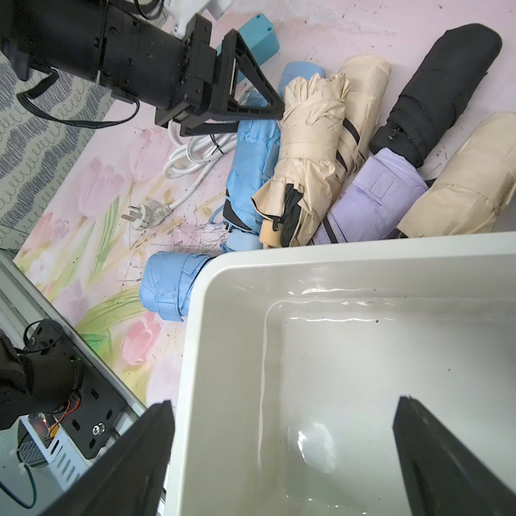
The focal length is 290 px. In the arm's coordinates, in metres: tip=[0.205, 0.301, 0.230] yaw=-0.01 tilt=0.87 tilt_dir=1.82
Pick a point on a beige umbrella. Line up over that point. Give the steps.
Beige umbrella: pixel (472, 190)
Spot straight below the gripper: (345, 386)
Offset right in the picture ≈ 0.124 m
Offset up in the picture ≈ 0.147 m
Picture right, in the arm's axes = (cos(yaw), sin(yaw)) = (cos(-0.01), sin(-0.01)) = (1.000, -0.010)
Picture up, in the arm's axes = (-sin(yaw), cos(yaw)) = (0.010, 1.000)
Move = offset right * picture right + offset up * picture up = 0.124 * (1.000, -0.010) + 0.147 * (0.010, 1.000) = (0.125, 0.146) m
Goal = tip + move = (0.205, 0.301) + (0.125, 0.146) = (0.330, 0.447) m
Length of the move = sqrt(0.125^2 + 0.146^2) = 0.192 m
Lined up before the move (within 0.02 m)? 0.192 >= 0.02, so no
